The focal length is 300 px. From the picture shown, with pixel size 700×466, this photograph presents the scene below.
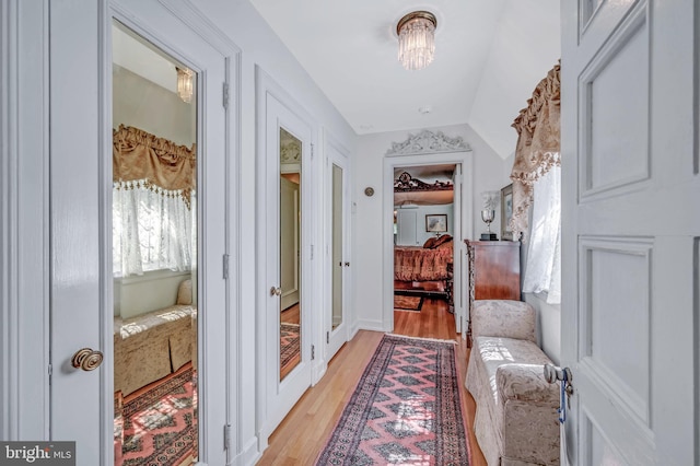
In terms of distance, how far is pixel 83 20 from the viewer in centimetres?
89

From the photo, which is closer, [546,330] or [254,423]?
[254,423]

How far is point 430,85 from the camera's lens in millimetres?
2689

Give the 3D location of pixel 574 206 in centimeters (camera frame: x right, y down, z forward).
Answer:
(60, -7, 81)

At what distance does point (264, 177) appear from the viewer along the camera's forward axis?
5.96 ft

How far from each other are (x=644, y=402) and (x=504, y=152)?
3.23 meters

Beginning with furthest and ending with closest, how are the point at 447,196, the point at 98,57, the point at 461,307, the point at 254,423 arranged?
the point at 447,196, the point at 461,307, the point at 254,423, the point at 98,57

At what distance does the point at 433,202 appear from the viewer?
8375 mm

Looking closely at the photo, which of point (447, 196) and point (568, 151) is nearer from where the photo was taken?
point (568, 151)

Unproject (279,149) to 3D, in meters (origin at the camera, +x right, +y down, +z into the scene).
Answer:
(-0.48, -0.57, 2.05)

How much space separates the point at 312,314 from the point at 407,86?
2176mm

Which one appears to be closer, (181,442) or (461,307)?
(181,442)

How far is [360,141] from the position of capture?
4.02 meters

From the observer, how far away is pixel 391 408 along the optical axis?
219 centimetres

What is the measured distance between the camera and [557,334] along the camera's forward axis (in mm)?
2080

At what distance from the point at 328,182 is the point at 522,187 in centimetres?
166

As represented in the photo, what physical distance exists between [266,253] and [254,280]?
0.63 feet

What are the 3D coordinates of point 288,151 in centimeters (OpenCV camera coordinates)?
(-45, -59, 218)

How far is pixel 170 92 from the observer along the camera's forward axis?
1.25 m

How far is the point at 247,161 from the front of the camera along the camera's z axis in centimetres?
167

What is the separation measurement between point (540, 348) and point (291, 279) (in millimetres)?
2007

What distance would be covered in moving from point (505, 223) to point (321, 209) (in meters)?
2.01

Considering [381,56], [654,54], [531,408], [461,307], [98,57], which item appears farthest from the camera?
[461,307]
